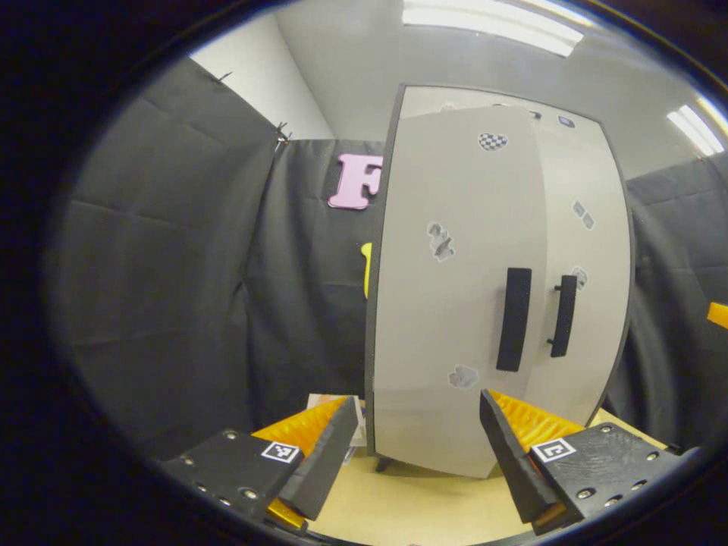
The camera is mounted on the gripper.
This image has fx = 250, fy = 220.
how about the spot at (354,367), is it farther than 68 in from the camera
Reply YES or NO.

NO

what is distance between the spot at (276,258) and the spot at (400,405)
In inches, please. Digits only.

36.2

Which one is deeper in the image, the spot at (274,316) or the spot at (400,405)?

spot at (274,316)

What distance separates the spot at (272,403) from the camera in inches? Digits only.

38.3

Judging from the image, how far is the spot at (235,308) from the spot at (274,316) in inches? Digits only.

7.6

